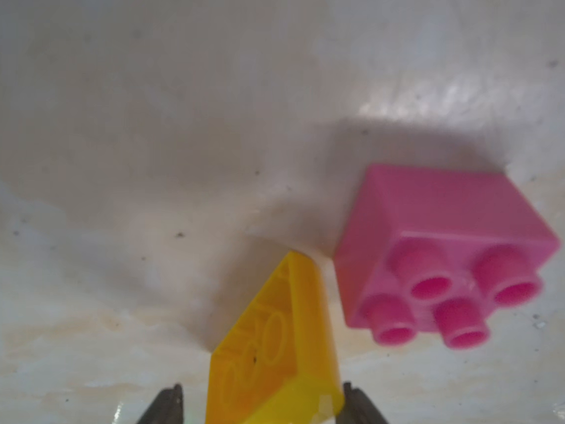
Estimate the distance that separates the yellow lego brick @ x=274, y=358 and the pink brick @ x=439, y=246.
4.2 cm
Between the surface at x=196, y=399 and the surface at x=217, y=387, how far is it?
6.5 cm
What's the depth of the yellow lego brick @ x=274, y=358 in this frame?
7.7 cm
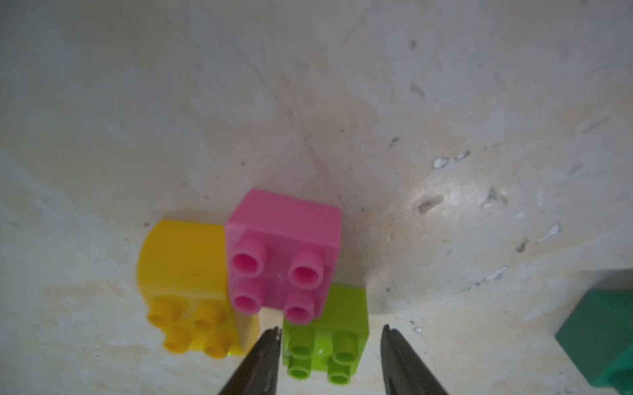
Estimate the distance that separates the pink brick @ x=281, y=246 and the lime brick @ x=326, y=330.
3.7 cm
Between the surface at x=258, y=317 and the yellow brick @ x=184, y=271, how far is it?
4.5 cm
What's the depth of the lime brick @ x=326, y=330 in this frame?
7.6 cm
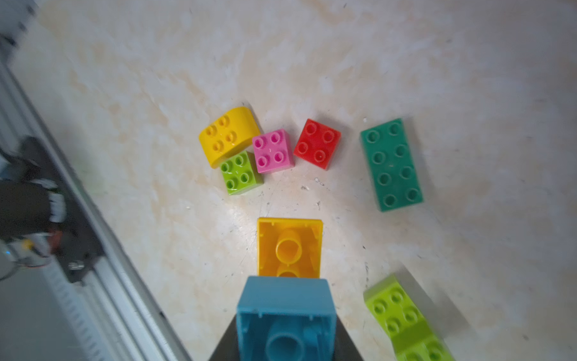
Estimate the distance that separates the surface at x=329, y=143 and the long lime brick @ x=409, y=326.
14.6 cm
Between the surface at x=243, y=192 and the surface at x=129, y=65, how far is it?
20.2 cm
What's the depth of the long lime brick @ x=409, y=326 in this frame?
15.9 cm
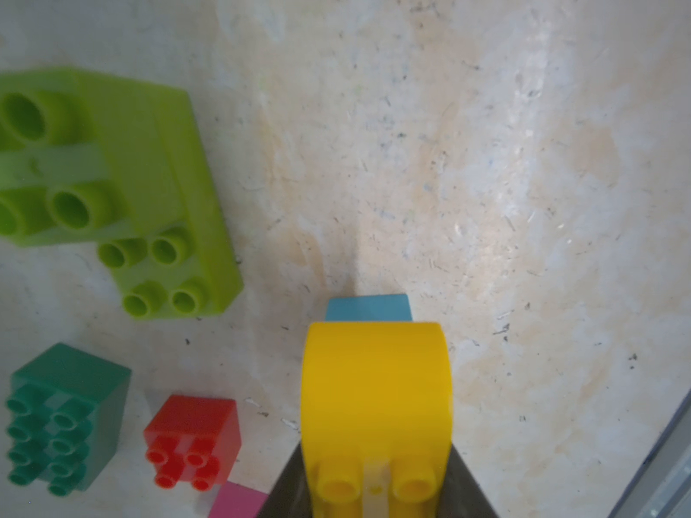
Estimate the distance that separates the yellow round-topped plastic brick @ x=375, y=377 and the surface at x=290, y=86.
8.1 cm
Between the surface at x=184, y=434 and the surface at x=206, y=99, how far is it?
12.1 cm
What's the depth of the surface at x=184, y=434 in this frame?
12.4 cm
